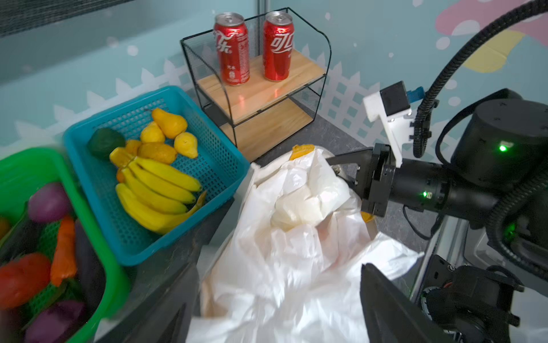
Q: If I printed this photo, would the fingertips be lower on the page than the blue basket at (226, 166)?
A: Yes.
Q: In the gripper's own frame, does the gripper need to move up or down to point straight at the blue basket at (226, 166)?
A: You'd move down.
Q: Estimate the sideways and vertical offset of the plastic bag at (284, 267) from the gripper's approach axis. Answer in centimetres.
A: Go 0.8 cm right and 7.6 cm down.
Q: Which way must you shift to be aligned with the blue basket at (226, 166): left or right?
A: Pretty sure it's left.
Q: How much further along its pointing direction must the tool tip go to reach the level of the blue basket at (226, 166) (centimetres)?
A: 36.1 cm or so.
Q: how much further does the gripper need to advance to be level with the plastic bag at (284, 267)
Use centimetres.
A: The plastic bag at (284, 267) is 6.1 cm ahead.
